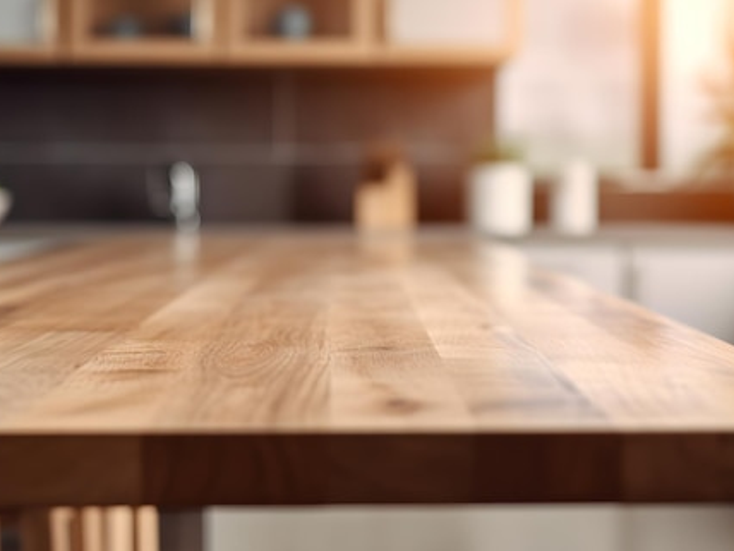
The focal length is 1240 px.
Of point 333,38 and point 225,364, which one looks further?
point 333,38

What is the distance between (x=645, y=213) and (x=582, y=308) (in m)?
3.19

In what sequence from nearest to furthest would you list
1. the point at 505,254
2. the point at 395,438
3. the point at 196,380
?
the point at 395,438 < the point at 196,380 < the point at 505,254

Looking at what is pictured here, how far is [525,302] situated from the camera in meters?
1.42

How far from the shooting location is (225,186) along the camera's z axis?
4.41m

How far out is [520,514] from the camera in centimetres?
303

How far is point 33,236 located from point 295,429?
10.7 ft

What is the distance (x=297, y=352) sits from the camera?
39.4 inches

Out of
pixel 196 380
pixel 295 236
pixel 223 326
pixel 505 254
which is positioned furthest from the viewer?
pixel 295 236

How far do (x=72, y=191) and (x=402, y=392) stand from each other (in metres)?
3.75

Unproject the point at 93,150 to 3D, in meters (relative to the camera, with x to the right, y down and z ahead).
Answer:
(-0.97, -0.44, 4.38)

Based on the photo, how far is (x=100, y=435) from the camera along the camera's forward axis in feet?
2.24

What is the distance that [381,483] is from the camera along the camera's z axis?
2.28 ft

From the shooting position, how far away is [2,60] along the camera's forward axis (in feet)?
13.1

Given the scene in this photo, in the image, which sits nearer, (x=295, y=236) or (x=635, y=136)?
(x=295, y=236)

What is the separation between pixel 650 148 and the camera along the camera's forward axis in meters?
4.48

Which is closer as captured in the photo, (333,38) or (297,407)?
(297,407)

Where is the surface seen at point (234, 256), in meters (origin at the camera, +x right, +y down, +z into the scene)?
(-0.26, -0.04, 2.47)

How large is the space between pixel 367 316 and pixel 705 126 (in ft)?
11.3

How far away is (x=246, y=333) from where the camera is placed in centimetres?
114

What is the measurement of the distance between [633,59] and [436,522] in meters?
2.19

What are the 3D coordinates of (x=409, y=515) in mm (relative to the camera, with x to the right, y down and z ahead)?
(101, 578, 2978)

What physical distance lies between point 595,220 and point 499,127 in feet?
1.55
